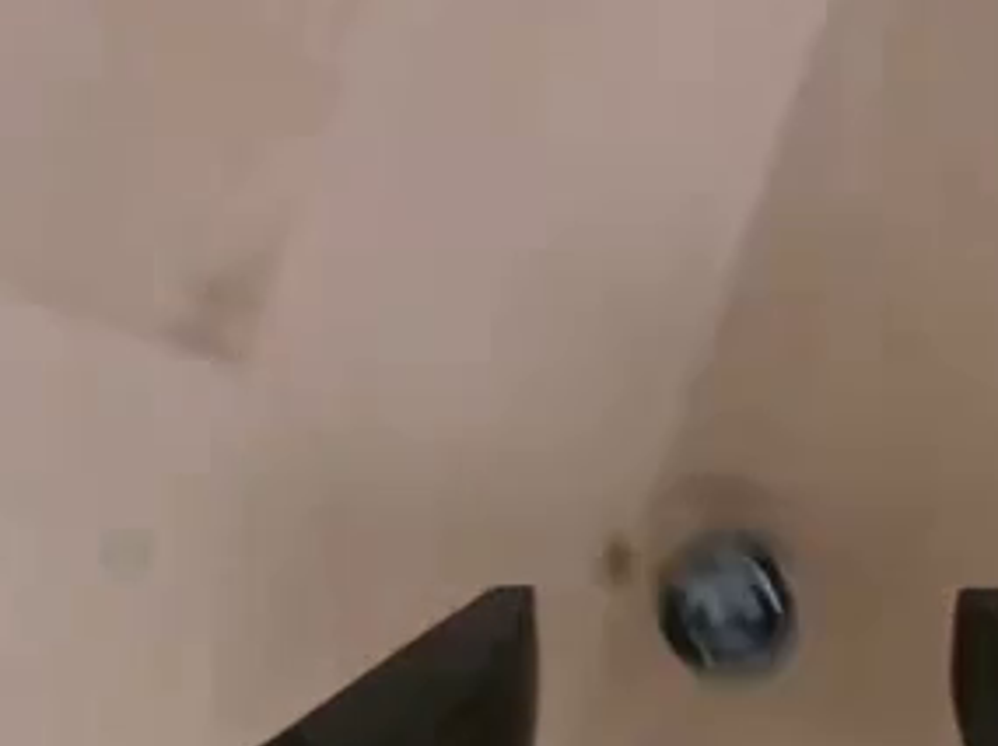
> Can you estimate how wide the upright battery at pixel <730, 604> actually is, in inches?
0.5 inches.
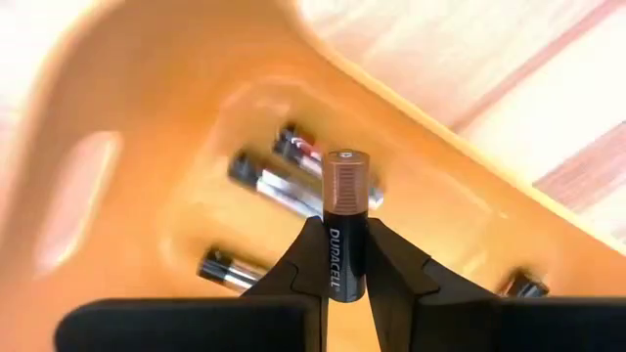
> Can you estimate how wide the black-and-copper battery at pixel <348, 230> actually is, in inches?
0.5 inches.
